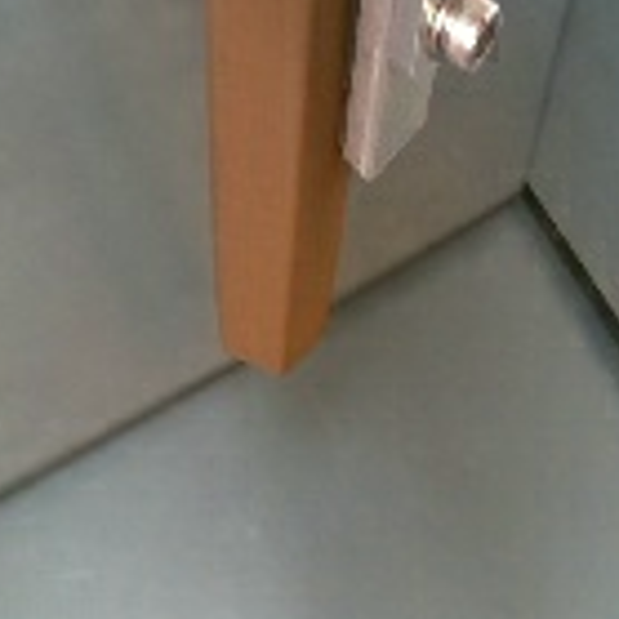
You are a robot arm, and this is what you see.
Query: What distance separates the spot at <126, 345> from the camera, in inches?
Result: approx. 9.5 in
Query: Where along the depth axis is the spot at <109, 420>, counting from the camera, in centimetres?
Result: approx. 24.4 cm
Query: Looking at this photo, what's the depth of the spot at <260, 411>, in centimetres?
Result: approx. 25.7 cm
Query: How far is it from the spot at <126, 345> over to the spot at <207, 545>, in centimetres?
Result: approx. 5.7 cm
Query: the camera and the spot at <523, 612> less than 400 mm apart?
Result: yes
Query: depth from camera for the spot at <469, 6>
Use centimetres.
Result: approx. 11.4 cm
